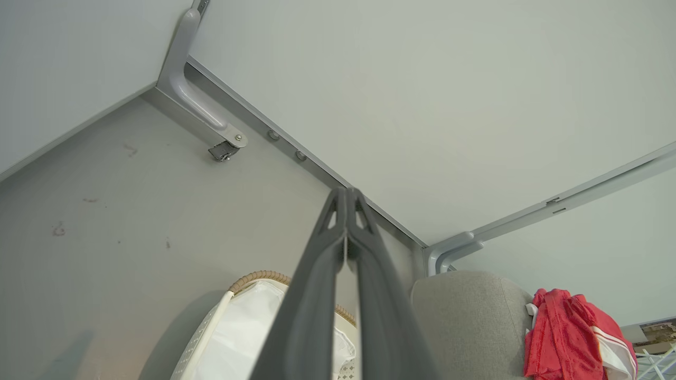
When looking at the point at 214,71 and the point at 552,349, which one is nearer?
the point at 552,349

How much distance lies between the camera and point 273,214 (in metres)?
0.64

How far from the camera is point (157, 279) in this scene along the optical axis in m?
0.41

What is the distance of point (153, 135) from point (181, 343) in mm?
406

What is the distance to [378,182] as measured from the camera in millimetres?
766

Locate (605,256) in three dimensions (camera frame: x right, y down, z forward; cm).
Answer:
(90.5, 25.6, 81.9)

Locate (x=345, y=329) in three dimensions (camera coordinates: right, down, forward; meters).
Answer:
(0.013, 0.269, 0.458)

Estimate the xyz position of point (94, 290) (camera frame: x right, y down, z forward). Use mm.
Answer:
(-357, 160, 355)

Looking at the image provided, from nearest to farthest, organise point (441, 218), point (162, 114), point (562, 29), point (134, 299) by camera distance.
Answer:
point (134, 299) < point (562, 29) < point (162, 114) < point (441, 218)

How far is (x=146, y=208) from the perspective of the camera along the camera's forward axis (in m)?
0.46

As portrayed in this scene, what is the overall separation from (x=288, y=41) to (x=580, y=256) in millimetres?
1131

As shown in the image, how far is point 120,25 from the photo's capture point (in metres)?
0.30

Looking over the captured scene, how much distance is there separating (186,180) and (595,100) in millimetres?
890

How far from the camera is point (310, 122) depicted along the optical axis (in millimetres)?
664

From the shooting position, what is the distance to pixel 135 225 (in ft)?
1.41

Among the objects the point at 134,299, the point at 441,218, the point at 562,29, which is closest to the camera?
the point at 134,299

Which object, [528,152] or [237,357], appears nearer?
[237,357]

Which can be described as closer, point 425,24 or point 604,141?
point 425,24

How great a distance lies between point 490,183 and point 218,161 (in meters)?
0.72

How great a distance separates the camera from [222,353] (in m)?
0.37

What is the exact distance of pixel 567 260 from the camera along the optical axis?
0.86 metres

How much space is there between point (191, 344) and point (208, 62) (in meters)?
0.58

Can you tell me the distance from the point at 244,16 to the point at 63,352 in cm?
62.8
